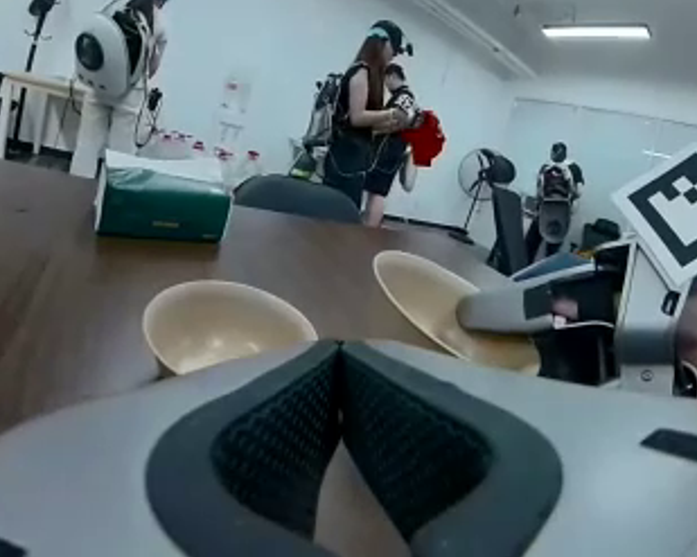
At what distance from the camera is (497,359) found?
0.22 meters

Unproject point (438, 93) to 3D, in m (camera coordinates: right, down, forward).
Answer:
(1.129, -2.165, 3.605)

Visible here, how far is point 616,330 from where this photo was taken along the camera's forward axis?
145 mm

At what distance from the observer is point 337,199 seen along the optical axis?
948mm

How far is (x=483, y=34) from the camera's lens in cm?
306.9

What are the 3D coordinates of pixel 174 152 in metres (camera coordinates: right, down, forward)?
(-1.367, -0.928, 2.331)

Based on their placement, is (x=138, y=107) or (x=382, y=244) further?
(x=138, y=107)

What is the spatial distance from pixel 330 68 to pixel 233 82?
98.0 cm

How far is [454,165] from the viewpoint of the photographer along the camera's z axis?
13.883 feet

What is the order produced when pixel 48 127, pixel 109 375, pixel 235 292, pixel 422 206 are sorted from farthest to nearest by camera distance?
1. pixel 422 206
2. pixel 48 127
3. pixel 235 292
4. pixel 109 375

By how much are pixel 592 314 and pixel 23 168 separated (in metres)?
0.68

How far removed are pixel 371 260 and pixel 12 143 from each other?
3075 mm

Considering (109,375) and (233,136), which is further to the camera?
(233,136)

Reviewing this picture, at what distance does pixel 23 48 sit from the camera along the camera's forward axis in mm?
1539

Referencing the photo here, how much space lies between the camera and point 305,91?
2.83m

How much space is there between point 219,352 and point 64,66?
3036 millimetres

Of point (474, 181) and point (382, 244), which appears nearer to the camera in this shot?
point (382, 244)

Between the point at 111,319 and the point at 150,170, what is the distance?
204 millimetres

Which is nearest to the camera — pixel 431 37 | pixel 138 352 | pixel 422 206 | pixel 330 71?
pixel 138 352

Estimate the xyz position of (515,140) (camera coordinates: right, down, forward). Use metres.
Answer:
(2.349, -1.782, 4.185)

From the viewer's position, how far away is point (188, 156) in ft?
7.87

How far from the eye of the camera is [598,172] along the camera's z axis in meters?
3.38

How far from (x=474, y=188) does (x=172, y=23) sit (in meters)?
4.09
